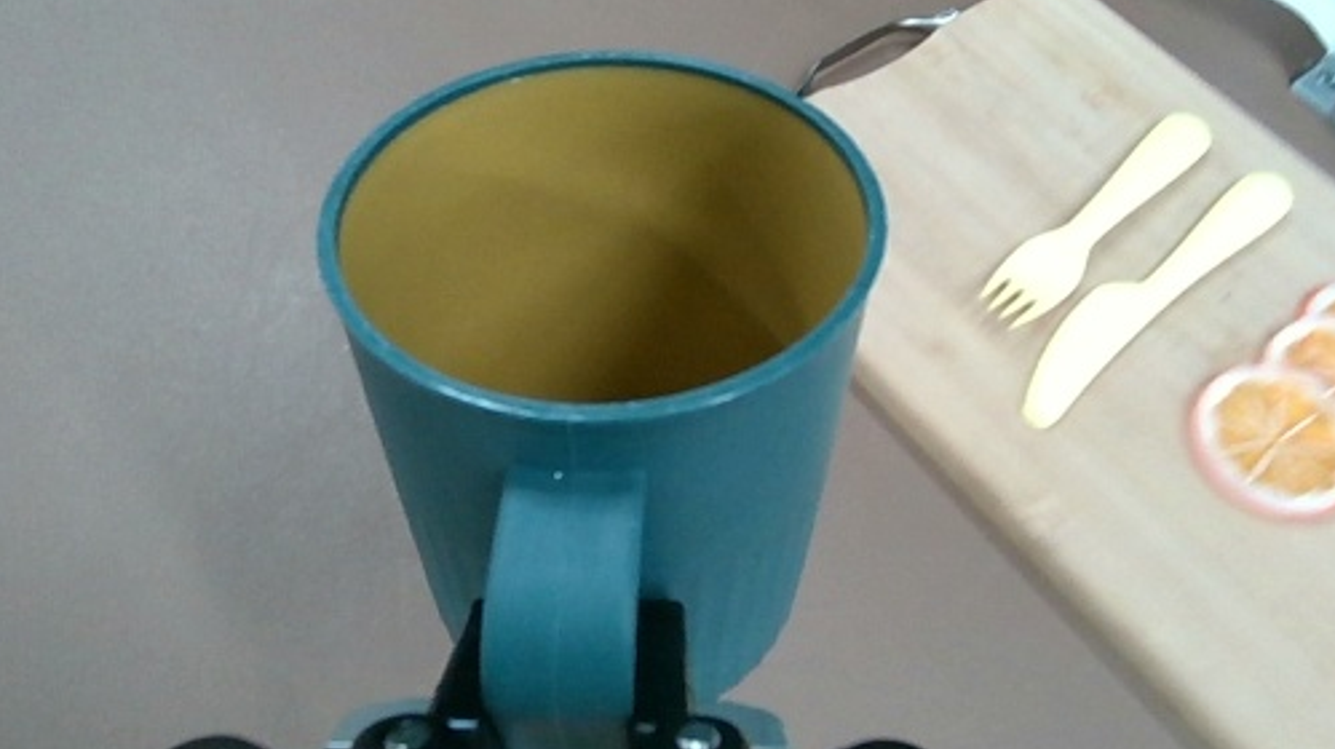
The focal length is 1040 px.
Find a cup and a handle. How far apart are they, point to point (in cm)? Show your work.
Cup: at (597, 260), depth ≈ 20.9 cm
Handle: at (1181, 137), depth ≈ 44.5 cm
Difference in the image plane ≈ 25.0 cm
Depth difference = 44.5 − 20.9 = 23.6 cm
Distance = √(difference in the image plane² + depth difference²) = √(25.0² + 23.6²) = 34.4 cm
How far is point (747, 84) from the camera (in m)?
0.175
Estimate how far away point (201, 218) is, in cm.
39.8
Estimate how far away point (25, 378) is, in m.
0.355
